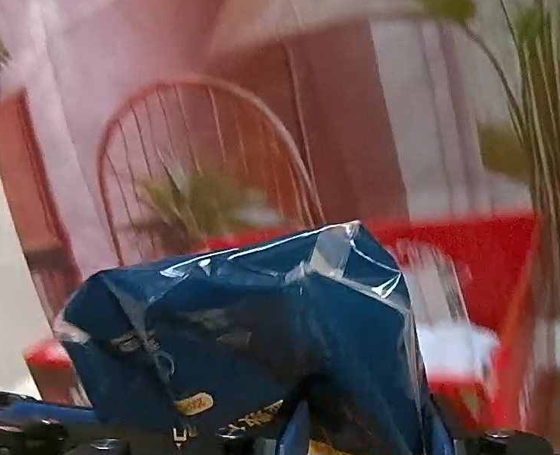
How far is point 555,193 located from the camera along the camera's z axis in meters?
0.528

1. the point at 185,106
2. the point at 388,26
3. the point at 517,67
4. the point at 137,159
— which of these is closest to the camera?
the point at 517,67

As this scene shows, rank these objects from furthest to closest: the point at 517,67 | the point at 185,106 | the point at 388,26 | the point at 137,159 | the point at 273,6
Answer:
the point at 137,159
the point at 185,106
the point at 273,6
the point at 388,26
the point at 517,67

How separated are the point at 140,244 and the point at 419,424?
83.0 centimetres

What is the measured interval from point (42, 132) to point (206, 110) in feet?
1.332

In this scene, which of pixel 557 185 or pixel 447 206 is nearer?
pixel 557 185

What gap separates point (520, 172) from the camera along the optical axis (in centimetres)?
54.3

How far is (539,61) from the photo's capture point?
49.9cm

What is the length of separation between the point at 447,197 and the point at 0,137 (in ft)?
2.966

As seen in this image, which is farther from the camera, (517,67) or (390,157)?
(390,157)

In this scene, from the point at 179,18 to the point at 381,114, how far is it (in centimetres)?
31.7

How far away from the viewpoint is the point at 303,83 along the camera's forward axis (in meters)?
0.654

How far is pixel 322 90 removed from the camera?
0.644m

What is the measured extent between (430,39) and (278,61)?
0.191 metres

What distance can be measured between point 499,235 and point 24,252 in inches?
40.79

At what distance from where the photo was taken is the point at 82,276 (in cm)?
103.2

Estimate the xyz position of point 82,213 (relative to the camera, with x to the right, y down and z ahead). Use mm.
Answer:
(-353, -30, 971)

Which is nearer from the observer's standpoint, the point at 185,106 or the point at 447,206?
the point at 447,206

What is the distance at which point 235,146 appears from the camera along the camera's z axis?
29.07 inches

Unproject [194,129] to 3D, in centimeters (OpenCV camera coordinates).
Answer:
(-11.9, -13.4, 76.8)

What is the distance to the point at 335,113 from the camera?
64.3 cm

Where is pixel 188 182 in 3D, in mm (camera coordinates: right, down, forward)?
(-132, -64, 806)

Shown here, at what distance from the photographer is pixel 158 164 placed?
2.714 ft
